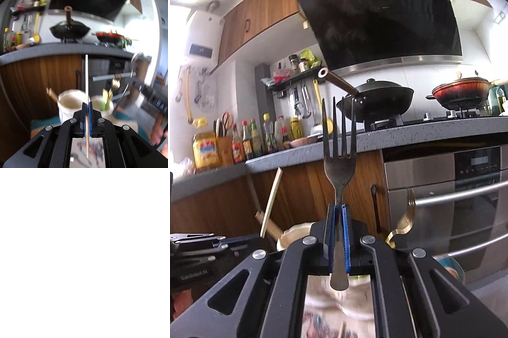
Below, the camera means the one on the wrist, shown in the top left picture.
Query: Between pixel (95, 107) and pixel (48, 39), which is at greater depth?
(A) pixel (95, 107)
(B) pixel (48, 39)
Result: (B) pixel (48, 39)
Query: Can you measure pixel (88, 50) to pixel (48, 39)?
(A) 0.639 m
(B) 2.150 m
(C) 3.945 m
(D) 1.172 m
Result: (A) 0.639 m
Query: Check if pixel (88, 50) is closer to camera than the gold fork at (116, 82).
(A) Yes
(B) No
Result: (B) No
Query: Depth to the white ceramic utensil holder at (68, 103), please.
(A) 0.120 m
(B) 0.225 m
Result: (B) 0.225 m
